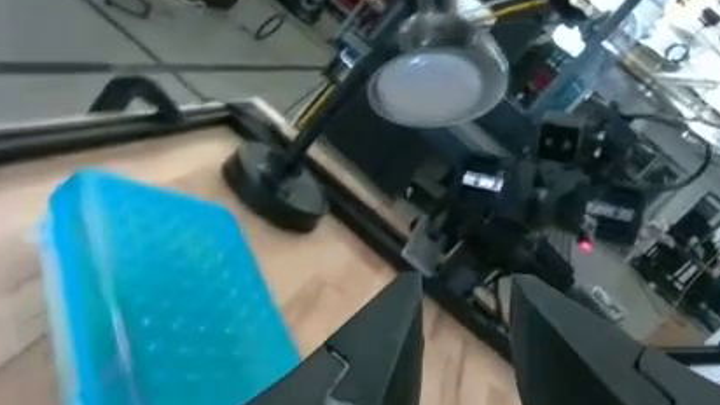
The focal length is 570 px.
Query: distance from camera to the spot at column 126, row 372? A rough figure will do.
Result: 0.27 metres.
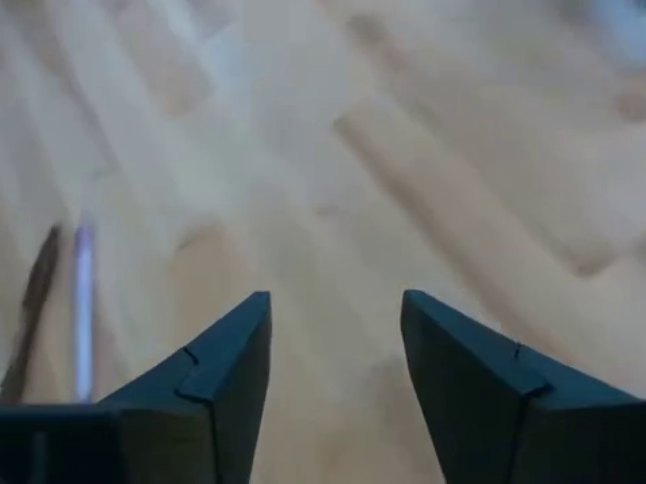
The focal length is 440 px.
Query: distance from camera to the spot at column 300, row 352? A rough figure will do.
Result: 0.23 metres.
